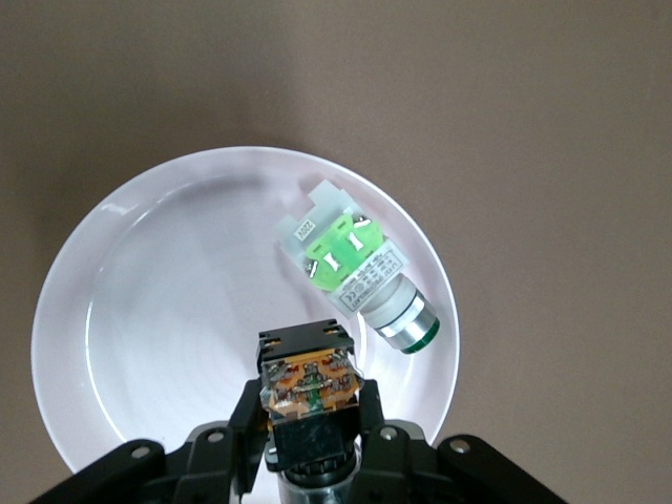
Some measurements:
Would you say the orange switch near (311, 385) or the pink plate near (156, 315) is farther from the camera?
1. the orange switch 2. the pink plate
2
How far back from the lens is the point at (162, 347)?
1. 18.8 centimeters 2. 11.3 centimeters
1
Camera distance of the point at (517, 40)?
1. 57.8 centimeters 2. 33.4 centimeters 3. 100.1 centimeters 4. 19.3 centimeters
4
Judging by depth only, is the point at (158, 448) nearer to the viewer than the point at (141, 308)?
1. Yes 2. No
1
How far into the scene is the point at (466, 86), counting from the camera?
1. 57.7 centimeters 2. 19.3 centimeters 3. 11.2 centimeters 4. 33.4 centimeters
2
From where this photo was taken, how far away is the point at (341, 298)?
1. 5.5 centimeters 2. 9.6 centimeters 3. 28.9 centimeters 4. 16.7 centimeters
4
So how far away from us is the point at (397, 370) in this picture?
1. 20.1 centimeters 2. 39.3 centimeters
1
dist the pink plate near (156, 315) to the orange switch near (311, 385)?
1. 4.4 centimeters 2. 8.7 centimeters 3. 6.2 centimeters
2
